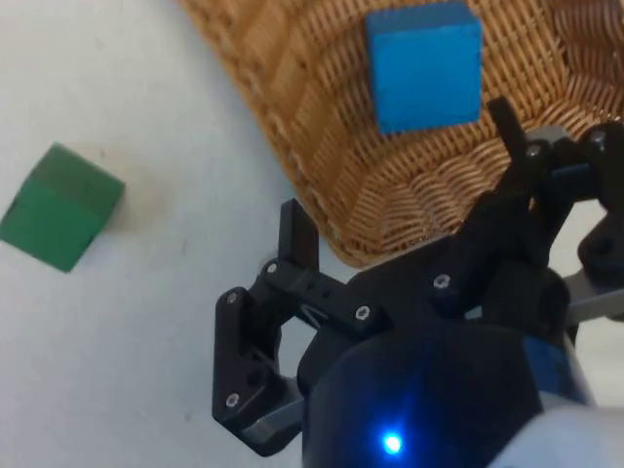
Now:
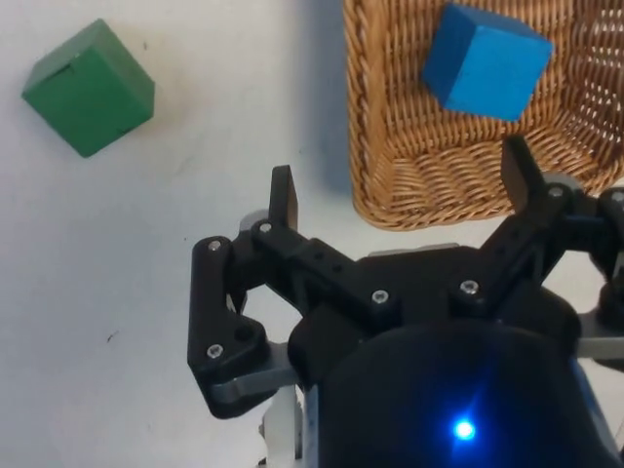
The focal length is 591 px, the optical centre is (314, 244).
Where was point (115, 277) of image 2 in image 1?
[170, 362]
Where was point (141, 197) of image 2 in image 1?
[160, 287]
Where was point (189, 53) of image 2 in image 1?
[143, 148]
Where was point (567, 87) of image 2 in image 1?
[567, 48]
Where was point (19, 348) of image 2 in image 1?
[118, 438]
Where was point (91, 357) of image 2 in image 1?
[181, 437]
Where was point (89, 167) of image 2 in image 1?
[104, 272]
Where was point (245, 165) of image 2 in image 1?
[241, 233]
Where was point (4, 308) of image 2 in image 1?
[91, 406]
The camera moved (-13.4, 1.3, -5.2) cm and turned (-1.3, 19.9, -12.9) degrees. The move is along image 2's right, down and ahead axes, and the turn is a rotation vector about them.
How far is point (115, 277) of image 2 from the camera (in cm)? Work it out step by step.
In image 1: (170, 362)
Lens distortion: small
With the camera's turn undone = (170, 362) rotated by (1.3, -19.9, 12.9) degrees = (-103, 301)
Shift in x = -103 − 115 = -218 px
Pixels from centre = -103 − 314 = -417 px
Depth = (focal length × move right − pixels from centre × move ahead) ÷ shift = (591 × (-13.4) − (-417) × (-5.2)) ÷ (-218) = (-7919.4 − 2168.4) ÷ (-218) = -10087.8 ÷ (-218) = 46.3 cm
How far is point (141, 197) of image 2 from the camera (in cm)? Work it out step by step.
In image 1: (160, 287)
Lens distortion: small
With the camera's turn undone = (160, 287) rotated by (1.3, -19.9, 12.9) degrees = (-96, 212)
Shift in x = -96 − 141 = -237 px
Pixels from centre = -96 − 314 = -410 px
Depth = (focal length × move right − pixels from centre × move ahead) ÷ shift = (591 × (-13.4) − (-410) × (-5.2)) ÷ (-237) = (-7919.4 − 2132) ÷ (-237) = -10051.4 ÷ (-237) = 42.4 cm
